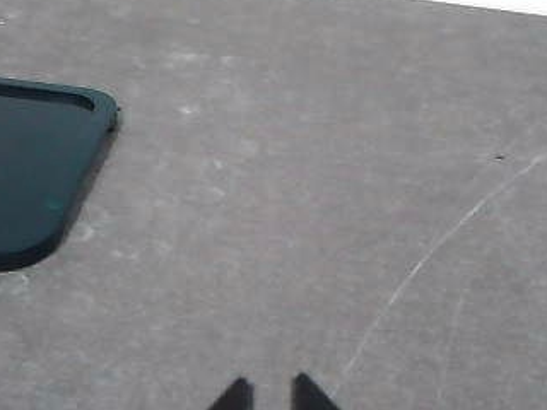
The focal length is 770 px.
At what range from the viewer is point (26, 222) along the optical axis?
333 millimetres

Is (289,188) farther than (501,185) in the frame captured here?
No

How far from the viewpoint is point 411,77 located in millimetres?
543

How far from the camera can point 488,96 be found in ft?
1.752

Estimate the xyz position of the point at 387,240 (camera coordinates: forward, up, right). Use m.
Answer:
(0.370, -0.017, 0.055)

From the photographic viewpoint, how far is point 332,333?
30.8 cm

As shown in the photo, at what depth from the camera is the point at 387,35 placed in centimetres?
61.2

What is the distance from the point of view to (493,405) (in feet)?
0.939

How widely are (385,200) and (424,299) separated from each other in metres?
0.079

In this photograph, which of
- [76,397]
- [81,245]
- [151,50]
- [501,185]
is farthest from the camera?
[151,50]

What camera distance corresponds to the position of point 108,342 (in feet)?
0.944

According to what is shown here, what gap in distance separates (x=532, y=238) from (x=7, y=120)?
278 mm

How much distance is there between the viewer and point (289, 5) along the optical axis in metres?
0.638

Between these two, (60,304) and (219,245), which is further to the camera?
(219,245)

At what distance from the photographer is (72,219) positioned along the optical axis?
35.0cm

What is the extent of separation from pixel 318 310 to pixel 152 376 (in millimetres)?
78

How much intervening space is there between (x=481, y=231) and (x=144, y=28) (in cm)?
29.5

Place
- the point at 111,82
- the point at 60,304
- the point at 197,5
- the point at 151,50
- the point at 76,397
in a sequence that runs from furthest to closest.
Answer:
the point at 197,5, the point at 151,50, the point at 111,82, the point at 60,304, the point at 76,397

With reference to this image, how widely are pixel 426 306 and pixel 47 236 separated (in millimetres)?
164

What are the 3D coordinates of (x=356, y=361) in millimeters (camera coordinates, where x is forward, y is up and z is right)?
(296, -60, 32)

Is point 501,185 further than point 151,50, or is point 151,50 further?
point 151,50

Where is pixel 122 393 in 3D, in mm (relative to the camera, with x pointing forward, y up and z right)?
(267, -66, -53)

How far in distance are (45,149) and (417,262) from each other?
0.192 metres
